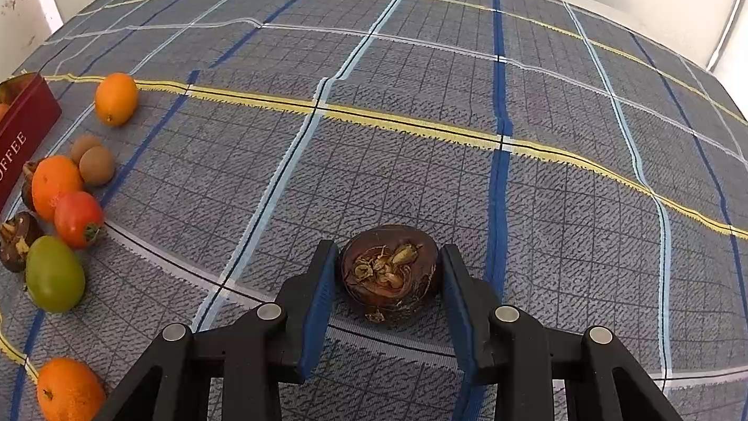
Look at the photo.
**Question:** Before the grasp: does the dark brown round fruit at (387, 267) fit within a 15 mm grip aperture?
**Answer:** nope

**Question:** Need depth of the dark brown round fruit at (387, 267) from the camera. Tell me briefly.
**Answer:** Close to 101 mm.

